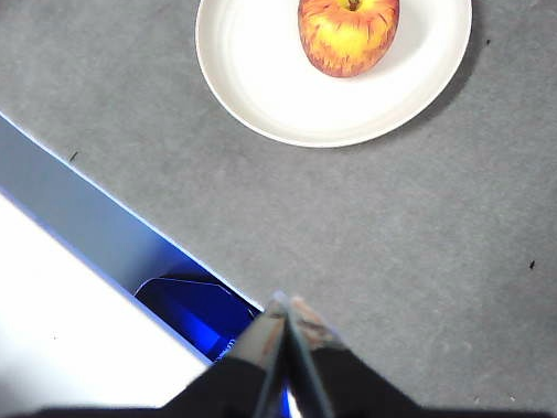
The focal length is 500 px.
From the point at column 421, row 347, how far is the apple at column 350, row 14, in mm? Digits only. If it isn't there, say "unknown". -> 220
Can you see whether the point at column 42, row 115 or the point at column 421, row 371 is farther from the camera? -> point at column 42, row 115
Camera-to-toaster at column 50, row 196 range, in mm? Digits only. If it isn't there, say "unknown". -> unknown
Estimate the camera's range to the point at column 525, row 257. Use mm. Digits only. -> 326
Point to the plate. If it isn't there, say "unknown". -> column 257, row 62
